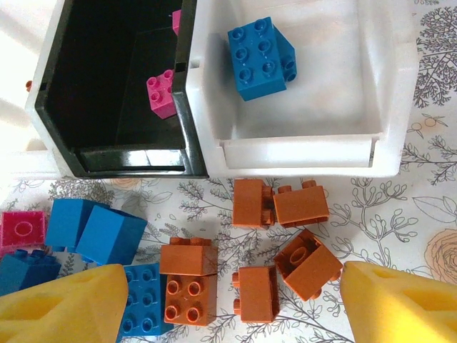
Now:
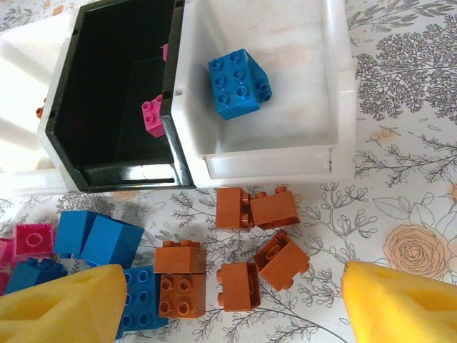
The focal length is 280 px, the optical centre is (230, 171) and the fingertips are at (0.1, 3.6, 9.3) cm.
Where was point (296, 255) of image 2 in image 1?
[327, 261]
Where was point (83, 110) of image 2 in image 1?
[80, 84]
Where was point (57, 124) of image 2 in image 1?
[49, 99]
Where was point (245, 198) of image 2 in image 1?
[267, 192]
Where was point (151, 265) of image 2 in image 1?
[155, 263]
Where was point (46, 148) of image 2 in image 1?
[36, 127]
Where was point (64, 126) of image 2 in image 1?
[57, 102]
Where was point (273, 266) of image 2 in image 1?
[300, 273]
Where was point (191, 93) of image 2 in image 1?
[208, 66]
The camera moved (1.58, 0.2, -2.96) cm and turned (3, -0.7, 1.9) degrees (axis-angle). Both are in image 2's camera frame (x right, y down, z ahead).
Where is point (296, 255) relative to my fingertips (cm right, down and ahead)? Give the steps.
Match in image 1: (327, 261)
Lens distortion: small
With the camera's turn undone = (327, 261) rotated by (-3, 0.7, -1.9) degrees = (336, 274)
Shift in x = 336 - 296 = 40 px
Pixels from centre = 336 - 230 = 106 px
Depth = (focal length * move right - pixels from centre * move ahead) / shift = (280 * 1.58 - 106 * (-2.96)) / 40 = (442.4 - (-313.76)) / 40 = 756.16 / 40 = 18.9 cm
Right of the camera = (x - centre x) * depth / focal length = (296 - 230) * 18.9 / 280 = 4.5 cm
Down from the camera = (y - centre y) * depth / focal length = (255 - 171) * 18.9 / 280 = 5.7 cm
From the fingertips = (right, down, depth) - fingertips = (4.5, 5.7, 18.9) - (0.1, 3.6, 9.3) = (4.4, 2.1, 9.6) cm
Is that point where the fingertips would close? no
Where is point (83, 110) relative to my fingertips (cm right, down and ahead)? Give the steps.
Match in image 1: (80, 84)
Lens distortion: small
With the camera's turn undone = (80, 84) rotated by (-3, 0.7, -1.9) degrees = (84, 105)
Shift in y = 105 - 110 = -5 px, too small to triangulate
Depth by eye: about 26.2 cm
Right of the camera: about -13.9 cm
Down from the camera: about -5.8 cm
From the fingertips = (right, down, depth) - fingertips = (-13.9, -5.8, 26.2) - (0.1, 3.6, 9.3) = (-14.0, -9.4, 16.9) cm
Is that point where the fingertips would close? no
